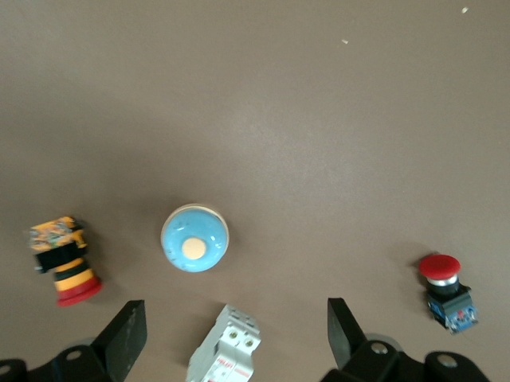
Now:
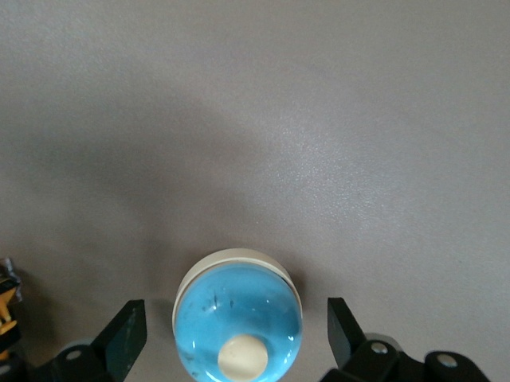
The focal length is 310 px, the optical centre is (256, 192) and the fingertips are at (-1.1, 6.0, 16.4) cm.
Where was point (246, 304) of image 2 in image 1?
[196, 226]
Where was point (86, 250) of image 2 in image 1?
[115, 208]
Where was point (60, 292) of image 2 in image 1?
[104, 231]
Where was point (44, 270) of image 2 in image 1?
[95, 219]
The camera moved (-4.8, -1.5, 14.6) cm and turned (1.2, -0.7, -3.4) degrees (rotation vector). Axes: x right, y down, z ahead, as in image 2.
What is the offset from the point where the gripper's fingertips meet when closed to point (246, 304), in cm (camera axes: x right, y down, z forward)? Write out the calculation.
Same point in image 1: (196, 226)
Lens distortion: small
With the camera's turn undone = (196, 226) rotated by (-1.2, 0.7, 3.4) degrees = (198, 229)
Parallax in y = 229 − 304 = -75 px
Pixels from centre = 229 − 192 = 37 px
Depth = (focal length × move down − pixels from centre × move ahead) / parallax = (310 × (-1.5) − 37 × 14.6) / (-75) = (-465 − 540.2) / (-75) = -1005.2 / (-75) = 13.4 cm
Right of the camera = (x − centre x) × depth / focal length = (246 − 256) × 13.4 / 310 = -0.4 cm
Down from the camera = (y − centre y) × depth / focal length = (304 − 192) × 13.4 / 310 = 4.8 cm
Offset = (right, down, depth) − fingertips = (-0.4, 4.8, 13.4) − (-1.1, 6.0, 16.4) = (0.7, -1.2, -3.0) cm
Between the fingers? maybe
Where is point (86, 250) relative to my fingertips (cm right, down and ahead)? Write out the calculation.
Same point in image 1: (115, 208)
Lens distortion: small
With the camera's turn undone = (115, 208) rotated by (-1.2, 0.7, 3.4) degrees = (119, 206)
Parallax in y = 206 − 250 = -44 px
Pixels from centre = 206 − 192 = 14 px
Depth = (focal length × move down − pixels from centre × move ahead) / parallax = (310 × (-1.5) − 14 × 14.6) / (-44) = (-465 − 204.4) / (-44) = -669.4 / (-44) = 15.2 cm
Right of the camera ≈ -8.5 cm
Down from the camera ≈ 2.9 cm
Offset = (right, down, depth) − fingertips = (-8.5, 2.9, 15.2) − (-1.1, 6.0, 16.4) = (-7.4, -3.1, -1.2) cm
Between the fingers? no
